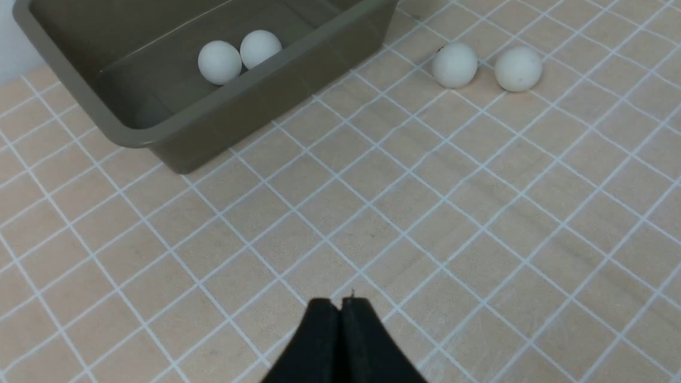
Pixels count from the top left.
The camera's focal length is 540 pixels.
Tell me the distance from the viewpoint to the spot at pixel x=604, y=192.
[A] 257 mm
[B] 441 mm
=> B
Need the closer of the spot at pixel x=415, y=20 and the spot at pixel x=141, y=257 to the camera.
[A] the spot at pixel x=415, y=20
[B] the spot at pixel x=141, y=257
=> B
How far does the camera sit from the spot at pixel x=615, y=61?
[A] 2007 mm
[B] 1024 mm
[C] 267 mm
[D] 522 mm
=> D
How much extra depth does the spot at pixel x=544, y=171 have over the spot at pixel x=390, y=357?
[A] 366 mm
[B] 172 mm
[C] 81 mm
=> A
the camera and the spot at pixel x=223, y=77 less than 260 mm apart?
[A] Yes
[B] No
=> B
